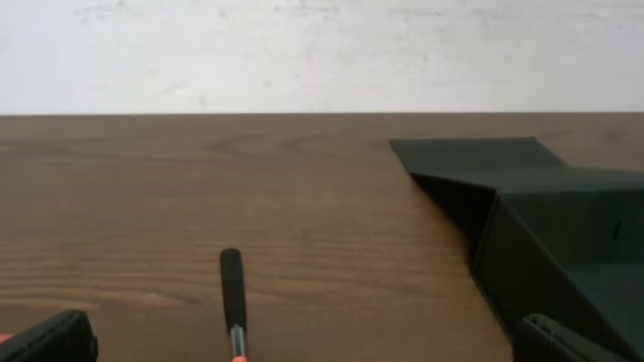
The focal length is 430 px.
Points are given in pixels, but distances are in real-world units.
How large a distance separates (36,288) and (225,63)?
1.162 feet

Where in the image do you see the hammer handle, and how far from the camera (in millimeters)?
[233,317], 296 millimeters

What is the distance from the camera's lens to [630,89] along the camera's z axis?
26.14 inches

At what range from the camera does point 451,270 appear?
0.358 m

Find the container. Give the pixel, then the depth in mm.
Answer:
(595, 229), 349 mm

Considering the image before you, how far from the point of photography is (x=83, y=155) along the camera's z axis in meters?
0.486

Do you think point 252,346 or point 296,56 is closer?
point 252,346

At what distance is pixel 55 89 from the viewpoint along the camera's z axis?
0.556 meters

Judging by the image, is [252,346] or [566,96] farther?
[566,96]

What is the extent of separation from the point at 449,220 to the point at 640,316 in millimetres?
160

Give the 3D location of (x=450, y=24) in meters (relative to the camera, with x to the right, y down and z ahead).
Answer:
(0.168, -0.206, 0.574)

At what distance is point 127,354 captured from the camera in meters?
0.271

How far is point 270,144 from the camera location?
529 millimetres

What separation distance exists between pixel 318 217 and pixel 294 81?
0.816 feet

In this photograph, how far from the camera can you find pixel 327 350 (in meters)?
0.286

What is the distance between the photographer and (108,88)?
1.846ft

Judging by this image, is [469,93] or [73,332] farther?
[469,93]

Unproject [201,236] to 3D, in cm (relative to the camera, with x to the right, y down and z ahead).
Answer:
(-10.6, 4.8, 37.6)

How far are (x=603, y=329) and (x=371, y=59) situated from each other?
442 mm
